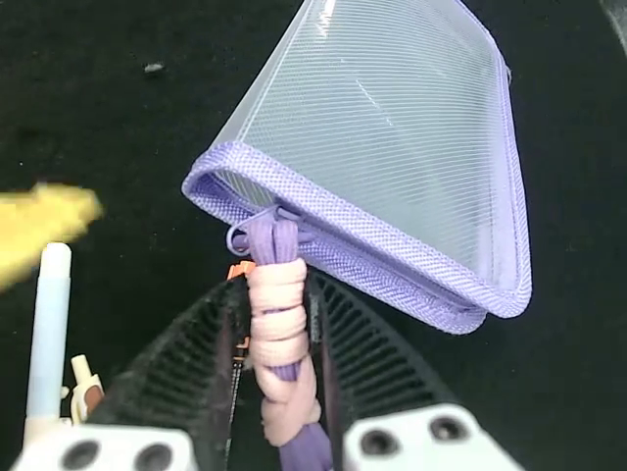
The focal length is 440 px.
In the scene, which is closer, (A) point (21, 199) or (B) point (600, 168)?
(A) point (21, 199)

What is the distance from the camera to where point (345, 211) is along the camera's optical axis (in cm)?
14.1

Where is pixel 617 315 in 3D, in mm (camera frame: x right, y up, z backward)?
(195, -54, -280)

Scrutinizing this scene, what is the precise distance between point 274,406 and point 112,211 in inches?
5.39

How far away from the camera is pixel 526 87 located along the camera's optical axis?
28.7 cm

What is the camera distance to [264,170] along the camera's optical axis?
0.428 feet

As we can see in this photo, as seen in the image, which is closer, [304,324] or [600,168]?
[304,324]

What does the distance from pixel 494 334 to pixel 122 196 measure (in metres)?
0.21

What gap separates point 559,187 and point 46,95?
0.29 m

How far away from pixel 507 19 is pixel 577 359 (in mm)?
218

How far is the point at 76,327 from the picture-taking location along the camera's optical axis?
0.654ft

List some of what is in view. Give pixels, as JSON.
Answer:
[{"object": "braided zip pull cord", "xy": [279, 319]}, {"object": "purple mesh pouch", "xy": [393, 147]}]

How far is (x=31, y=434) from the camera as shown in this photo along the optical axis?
183 millimetres

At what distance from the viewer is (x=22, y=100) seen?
20.8cm

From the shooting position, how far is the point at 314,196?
135 mm

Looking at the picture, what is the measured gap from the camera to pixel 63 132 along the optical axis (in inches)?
8.29

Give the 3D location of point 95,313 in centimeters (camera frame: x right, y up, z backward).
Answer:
(-9.6, -3.8, -20.2)

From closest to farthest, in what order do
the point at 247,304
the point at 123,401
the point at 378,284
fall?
the point at 123,401 → the point at 247,304 → the point at 378,284
